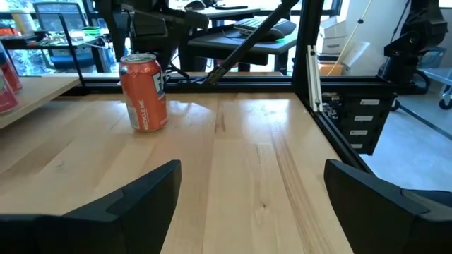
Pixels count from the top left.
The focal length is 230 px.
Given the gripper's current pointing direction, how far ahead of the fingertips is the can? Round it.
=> 0.26 m
